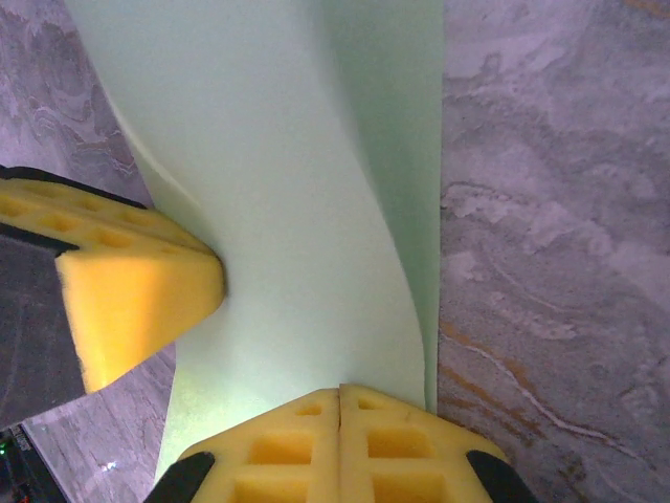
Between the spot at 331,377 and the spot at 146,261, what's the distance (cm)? 5.2 centimetres
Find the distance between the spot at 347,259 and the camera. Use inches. 3.4 inches
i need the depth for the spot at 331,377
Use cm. 9.7 centimetres
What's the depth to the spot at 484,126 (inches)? 2.5 inches
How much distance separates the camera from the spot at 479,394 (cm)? 7.3 centimetres
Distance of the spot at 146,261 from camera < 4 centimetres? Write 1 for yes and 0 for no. 0
